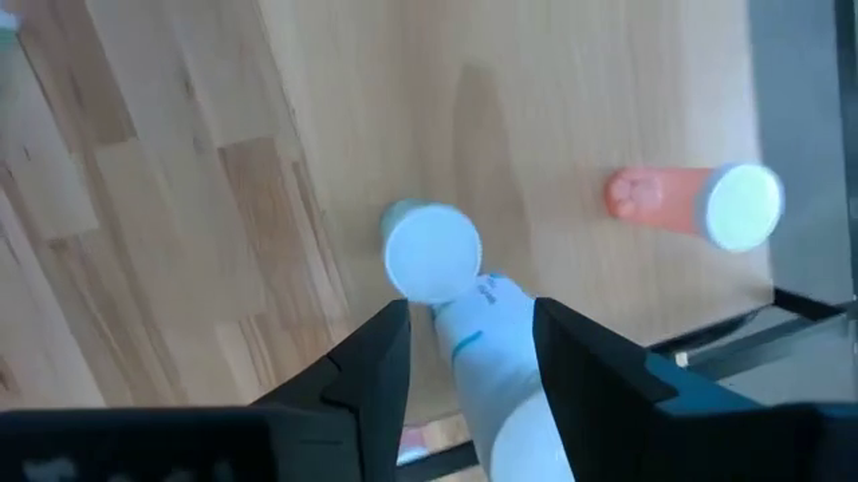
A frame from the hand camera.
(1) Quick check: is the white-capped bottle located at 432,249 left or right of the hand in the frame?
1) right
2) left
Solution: 2
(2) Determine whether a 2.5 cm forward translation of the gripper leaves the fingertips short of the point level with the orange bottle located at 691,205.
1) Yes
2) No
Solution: 1
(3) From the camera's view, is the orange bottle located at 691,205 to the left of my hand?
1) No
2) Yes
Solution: 1
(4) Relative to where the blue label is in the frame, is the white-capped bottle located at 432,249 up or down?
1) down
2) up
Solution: 2
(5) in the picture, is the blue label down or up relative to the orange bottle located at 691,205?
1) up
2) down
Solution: 2
